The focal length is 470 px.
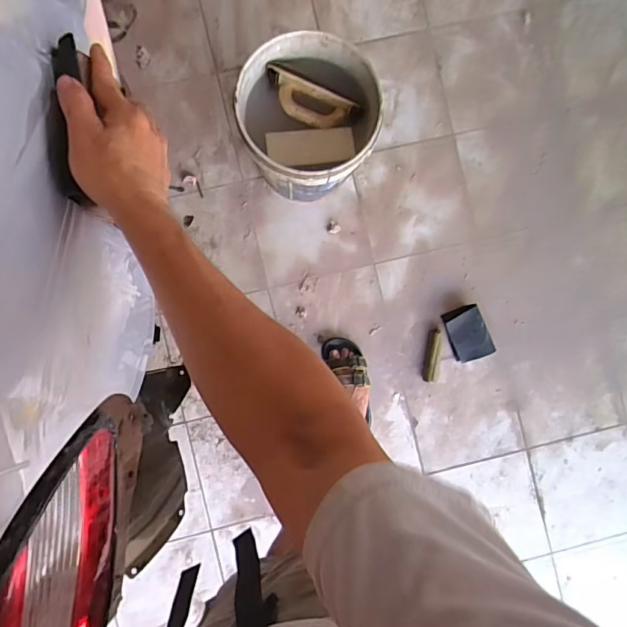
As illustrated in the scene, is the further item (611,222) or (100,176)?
(611,222)

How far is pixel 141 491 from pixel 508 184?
1.188m

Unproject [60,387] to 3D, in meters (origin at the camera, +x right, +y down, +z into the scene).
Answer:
(-0.195, 0.057, 0.365)

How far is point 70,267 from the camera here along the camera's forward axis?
1.269 ft

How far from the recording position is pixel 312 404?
308mm

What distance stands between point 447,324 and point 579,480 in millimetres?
565

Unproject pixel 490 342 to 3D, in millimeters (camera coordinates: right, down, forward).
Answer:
(470, 76, 1255)

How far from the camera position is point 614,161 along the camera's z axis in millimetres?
1264

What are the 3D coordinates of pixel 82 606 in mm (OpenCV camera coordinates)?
(-215, 273, 442)

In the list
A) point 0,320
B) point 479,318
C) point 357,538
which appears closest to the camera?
point 357,538

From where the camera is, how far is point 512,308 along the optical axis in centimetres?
124.4

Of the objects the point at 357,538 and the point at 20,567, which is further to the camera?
the point at 20,567

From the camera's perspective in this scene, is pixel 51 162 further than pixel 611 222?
No

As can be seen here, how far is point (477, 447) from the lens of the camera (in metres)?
1.267

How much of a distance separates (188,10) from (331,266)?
0.786 metres

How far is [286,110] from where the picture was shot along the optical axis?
1.038 metres

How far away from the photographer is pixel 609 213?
4.116 feet

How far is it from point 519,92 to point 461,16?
25.7cm

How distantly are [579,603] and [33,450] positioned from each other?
153.4 centimetres

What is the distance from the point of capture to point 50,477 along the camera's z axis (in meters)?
0.388

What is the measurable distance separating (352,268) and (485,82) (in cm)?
62.0

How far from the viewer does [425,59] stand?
128.8 cm

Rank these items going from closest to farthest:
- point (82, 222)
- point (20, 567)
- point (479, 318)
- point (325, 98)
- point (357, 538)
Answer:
1. point (357, 538)
2. point (20, 567)
3. point (82, 222)
4. point (325, 98)
5. point (479, 318)
